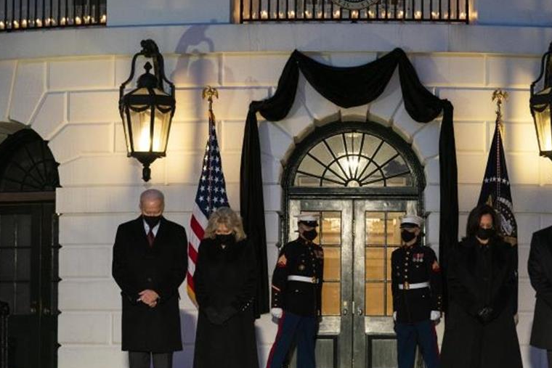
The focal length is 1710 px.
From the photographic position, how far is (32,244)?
20947 millimetres

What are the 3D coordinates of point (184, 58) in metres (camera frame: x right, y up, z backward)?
(-1.02, 1.40, -19.08)

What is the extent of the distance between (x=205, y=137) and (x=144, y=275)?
4458 millimetres

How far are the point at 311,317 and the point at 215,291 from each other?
4003 mm

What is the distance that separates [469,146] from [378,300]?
2052 millimetres

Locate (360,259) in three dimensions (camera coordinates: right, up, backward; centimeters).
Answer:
(96, -86, -1944)

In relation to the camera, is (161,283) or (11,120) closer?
(161,283)

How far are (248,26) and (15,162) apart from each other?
3853 mm

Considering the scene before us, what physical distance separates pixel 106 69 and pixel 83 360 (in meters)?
3.29

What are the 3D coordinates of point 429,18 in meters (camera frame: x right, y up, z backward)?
(1.74, 1.87, -19.26)

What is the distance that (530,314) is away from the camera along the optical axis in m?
18.8

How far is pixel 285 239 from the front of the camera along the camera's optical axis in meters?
19.4

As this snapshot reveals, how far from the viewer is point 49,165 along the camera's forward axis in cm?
2080

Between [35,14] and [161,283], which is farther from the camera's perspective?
[35,14]

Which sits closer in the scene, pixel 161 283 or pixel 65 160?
pixel 161 283

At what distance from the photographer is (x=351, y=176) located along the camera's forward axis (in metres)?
19.4

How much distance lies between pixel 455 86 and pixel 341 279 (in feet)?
8.33

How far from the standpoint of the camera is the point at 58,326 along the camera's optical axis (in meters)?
19.6

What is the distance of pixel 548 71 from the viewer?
61.5 feet

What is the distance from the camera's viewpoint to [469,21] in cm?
1921

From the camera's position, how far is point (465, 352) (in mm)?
14639
